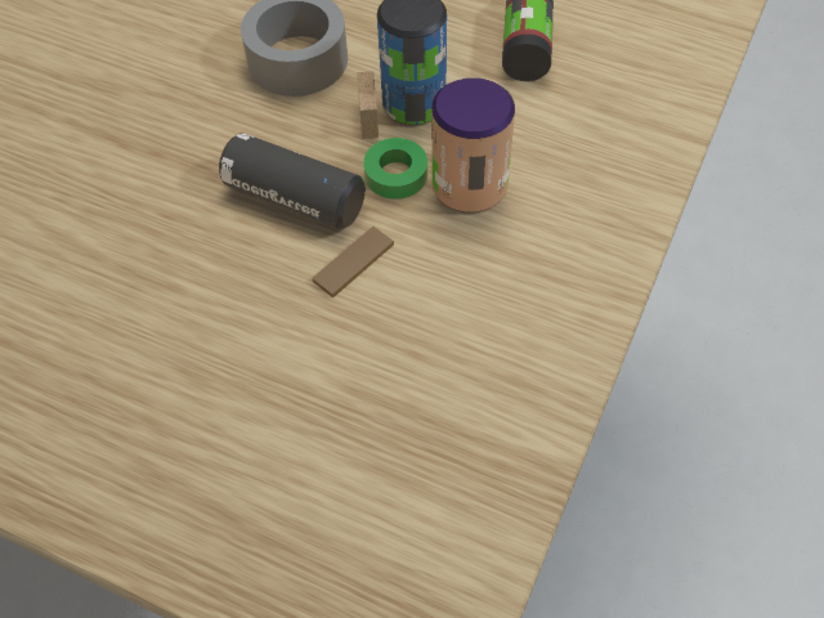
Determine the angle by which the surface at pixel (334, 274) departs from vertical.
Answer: Approx. 90°.
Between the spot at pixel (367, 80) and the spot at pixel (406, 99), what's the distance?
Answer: Approx. 0.046 meters.
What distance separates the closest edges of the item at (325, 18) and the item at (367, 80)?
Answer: Approx. 0.039 meters.
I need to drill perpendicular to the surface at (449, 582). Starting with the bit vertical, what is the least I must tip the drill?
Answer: Approx. 0°.
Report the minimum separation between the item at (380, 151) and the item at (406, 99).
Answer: Approx. 0.033 meters.
